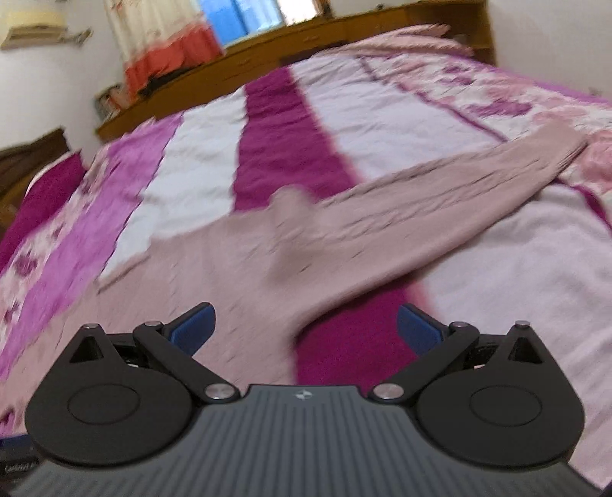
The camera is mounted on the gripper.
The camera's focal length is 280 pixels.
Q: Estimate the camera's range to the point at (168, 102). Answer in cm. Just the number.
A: 200.6
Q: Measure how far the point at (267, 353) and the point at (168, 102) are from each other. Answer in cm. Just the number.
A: 245.3
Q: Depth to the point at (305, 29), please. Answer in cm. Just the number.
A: 187.1
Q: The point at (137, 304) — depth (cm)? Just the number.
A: 31.2
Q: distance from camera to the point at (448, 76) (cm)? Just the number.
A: 57.0
